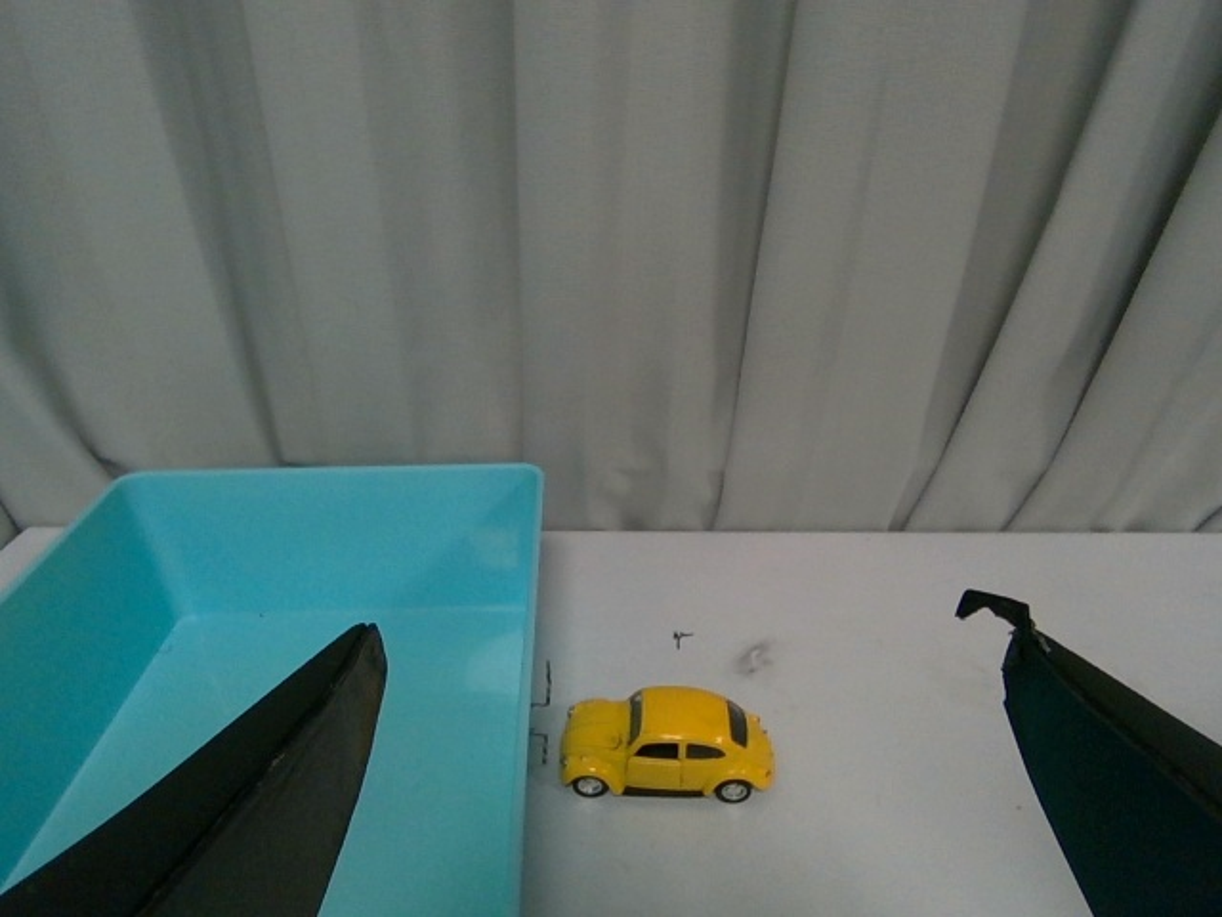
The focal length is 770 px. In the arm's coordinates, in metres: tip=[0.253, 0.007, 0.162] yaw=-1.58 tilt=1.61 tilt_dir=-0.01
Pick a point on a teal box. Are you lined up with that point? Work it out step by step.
Teal box: at (249, 631)
Spot straight below the gripper: below the image
Error right in the image ≈ -0.226 m
Error up in the image ≈ 0.286 m
Image right, in the arm's axes = (cos(yaw), sin(yaw)) = (cos(-1.58), sin(-1.58)) = (-0.009, -1.000)
Image up, in the arm's axes = (-sin(yaw), cos(yaw)) = (1.000, -0.009)
Move = error right × image right + error up × image up = -0.226 × (-0.009, -1.000) + 0.286 × (1.000, -0.009) = (0.288, 0.223) m
Goal = tip + move = (0.253, 0.007) + (0.288, 0.223) = (0.541, 0.230) m
Distance to move = √(0.288² + 0.223²) = 0.364 m
Lined up (within 0.02 m)? 0.364 ≥ 0.02, so no
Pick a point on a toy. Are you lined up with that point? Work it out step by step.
Toy: at (669, 744)
Spot straight below the gripper: below the image
Error right in the image ≈ 0.024 m
Error up in the image ≈ 0.180 m
Image right, in the arm's axes = (cos(yaw), sin(yaw)) = (cos(-1.58), sin(-1.58)) = (-0.009, -1.000)
Image up, in the arm's axes = (-sin(yaw), cos(yaw)) = (1.000, -0.009)
Move = error right × image right + error up × image up = 0.024 × (-0.009, -1.000) + 0.180 × (1.000, -0.009) = (0.180, -0.026) m
Goal = tip + move = (0.253, 0.007) + (0.180, -0.026) = (0.433, -0.019) m
Distance to move = √(0.180² + (-0.026)²) = 0.182 m
Lined up (within 0.02 m)? 0.182 ≥ 0.02, so no
